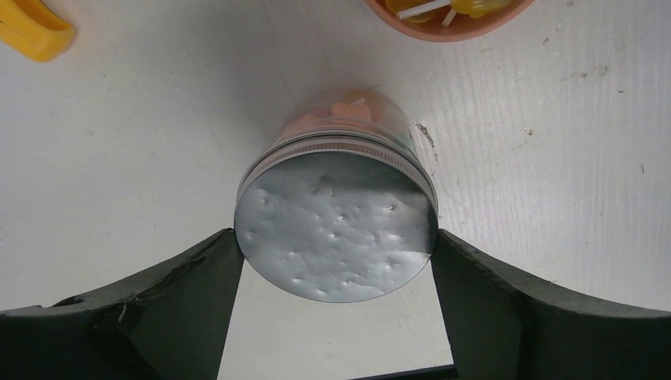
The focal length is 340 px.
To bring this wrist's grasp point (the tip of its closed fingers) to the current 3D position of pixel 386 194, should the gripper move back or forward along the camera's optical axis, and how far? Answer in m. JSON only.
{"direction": "back", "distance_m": 0.023}

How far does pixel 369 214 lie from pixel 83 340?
9.3 cm

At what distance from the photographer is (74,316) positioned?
0.054 m

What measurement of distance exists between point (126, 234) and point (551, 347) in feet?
0.893

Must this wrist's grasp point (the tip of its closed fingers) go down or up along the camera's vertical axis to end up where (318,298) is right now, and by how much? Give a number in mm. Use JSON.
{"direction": "down", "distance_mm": 28}

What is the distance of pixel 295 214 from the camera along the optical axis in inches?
5.16

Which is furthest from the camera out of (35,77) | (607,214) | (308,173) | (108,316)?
(607,214)

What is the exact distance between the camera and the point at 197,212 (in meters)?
0.234

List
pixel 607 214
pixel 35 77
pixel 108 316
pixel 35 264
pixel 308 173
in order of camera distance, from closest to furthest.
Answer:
pixel 108 316 → pixel 308 173 → pixel 35 77 → pixel 607 214 → pixel 35 264

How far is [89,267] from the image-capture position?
10.78 inches

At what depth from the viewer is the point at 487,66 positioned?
169 millimetres

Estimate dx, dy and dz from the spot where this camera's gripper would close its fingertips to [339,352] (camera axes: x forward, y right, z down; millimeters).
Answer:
(169, 0, 130)

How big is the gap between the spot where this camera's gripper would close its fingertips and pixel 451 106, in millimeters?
94

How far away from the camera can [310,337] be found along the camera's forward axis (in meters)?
0.307

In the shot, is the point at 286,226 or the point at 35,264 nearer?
the point at 286,226

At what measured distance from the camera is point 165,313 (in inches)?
3.20

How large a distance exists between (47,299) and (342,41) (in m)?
0.341

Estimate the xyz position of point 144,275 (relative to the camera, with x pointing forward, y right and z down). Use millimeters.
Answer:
(91, -52, 22)

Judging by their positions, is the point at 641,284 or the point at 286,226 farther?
the point at 641,284

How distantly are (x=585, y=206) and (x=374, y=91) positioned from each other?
0.150 metres

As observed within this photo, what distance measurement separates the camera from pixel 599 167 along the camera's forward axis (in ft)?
0.639

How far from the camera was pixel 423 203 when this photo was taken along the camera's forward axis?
0.128 m

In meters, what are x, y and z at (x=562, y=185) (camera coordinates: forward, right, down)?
(0.203, 0.132, -0.004)

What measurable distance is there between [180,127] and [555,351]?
0.202 m

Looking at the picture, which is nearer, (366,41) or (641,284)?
(366,41)

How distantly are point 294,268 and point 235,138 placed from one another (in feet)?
0.311

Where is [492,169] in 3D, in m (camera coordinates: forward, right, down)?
(0.200, 0.089, -0.014)
